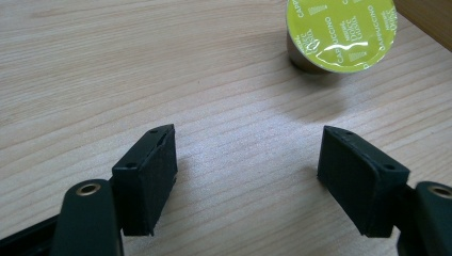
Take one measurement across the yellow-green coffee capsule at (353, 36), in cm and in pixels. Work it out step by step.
True span ≈ 5.0 cm
Endpoints: (287, 36), (394, 36)
Span in pixels = 394 - 287 = 107 px
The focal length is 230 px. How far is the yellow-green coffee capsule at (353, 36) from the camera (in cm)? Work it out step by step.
Distance from the camera = focal length × true span / span in pixels = 230 × 5.0 / 107 = 10.7 cm
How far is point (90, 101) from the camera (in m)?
0.13
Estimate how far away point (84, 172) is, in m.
0.11
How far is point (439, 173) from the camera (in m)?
0.11
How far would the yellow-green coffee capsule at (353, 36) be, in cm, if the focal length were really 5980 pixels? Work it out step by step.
Distance from the camera = focal length × true span / span in pixels = 5980 × 5.0 / 107 = 279.4 cm
